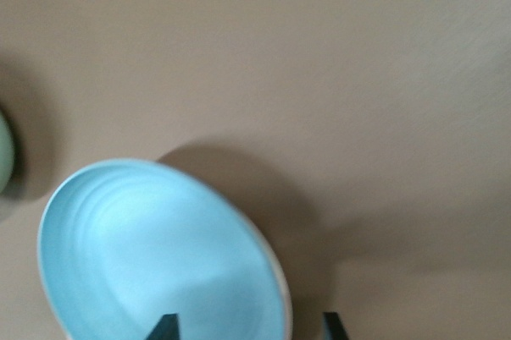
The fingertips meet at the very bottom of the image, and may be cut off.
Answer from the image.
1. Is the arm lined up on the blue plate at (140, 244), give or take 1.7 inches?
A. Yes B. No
B
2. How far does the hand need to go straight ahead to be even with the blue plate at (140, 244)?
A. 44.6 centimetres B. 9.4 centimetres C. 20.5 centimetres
B
